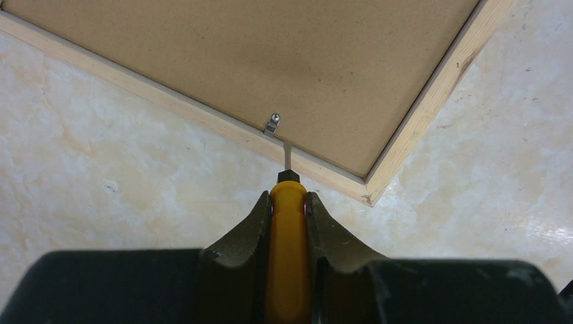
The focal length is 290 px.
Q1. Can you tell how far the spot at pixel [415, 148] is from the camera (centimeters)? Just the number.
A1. 23.5

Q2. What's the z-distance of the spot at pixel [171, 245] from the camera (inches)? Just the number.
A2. 12.6

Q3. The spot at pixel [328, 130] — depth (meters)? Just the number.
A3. 0.231

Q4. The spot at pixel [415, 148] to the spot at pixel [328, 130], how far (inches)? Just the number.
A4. 2.8

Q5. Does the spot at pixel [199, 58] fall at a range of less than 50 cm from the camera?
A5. Yes.

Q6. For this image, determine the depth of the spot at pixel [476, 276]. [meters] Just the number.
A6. 0.033

